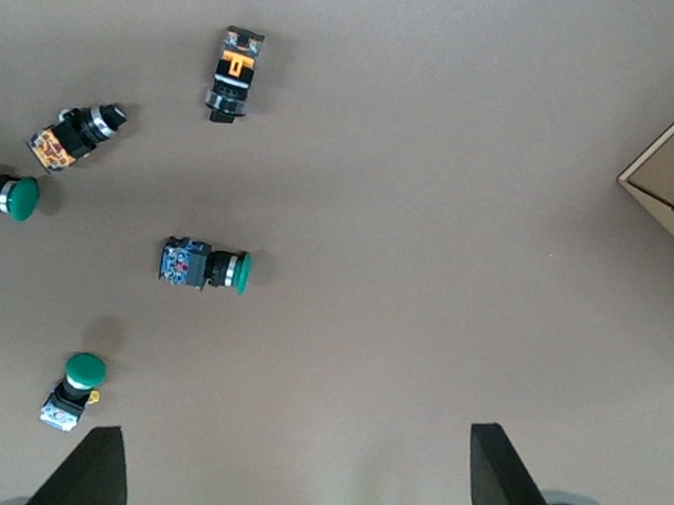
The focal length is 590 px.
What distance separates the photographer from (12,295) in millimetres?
560

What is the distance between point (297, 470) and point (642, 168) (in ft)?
1.551

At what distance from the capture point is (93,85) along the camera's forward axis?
48.3cm

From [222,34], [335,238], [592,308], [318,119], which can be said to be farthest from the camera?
[592,308]

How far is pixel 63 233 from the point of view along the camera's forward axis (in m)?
0.536

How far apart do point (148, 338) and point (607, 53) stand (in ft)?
1.637

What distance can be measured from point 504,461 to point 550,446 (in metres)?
0.604

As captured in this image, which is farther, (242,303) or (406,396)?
(406,396)

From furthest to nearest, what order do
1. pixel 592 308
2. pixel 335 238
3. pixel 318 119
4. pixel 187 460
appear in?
1. pixel 187 460
2. pixel 592 308
3. pixel 335 238
4. pixel 318 119

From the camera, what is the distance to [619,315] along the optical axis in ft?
1.981

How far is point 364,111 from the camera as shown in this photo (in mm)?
504

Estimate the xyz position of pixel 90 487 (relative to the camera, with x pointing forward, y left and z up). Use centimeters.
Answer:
(13.1, 5.4, -5.2)

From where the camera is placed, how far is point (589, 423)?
66.0 cm

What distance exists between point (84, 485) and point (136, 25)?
42.5cm

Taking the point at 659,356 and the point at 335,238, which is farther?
the point at 659,356

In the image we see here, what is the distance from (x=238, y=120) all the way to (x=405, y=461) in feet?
1.369

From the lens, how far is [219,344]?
1.948 ft

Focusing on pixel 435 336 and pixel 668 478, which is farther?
pixel 668 478

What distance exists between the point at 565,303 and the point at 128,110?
453mm

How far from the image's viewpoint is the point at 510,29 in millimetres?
481

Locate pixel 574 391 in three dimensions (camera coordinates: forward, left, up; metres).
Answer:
(0.641, -0.256, -0.149)

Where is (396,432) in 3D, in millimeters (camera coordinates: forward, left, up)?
(651, -65, -195)

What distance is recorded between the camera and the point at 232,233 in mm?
545
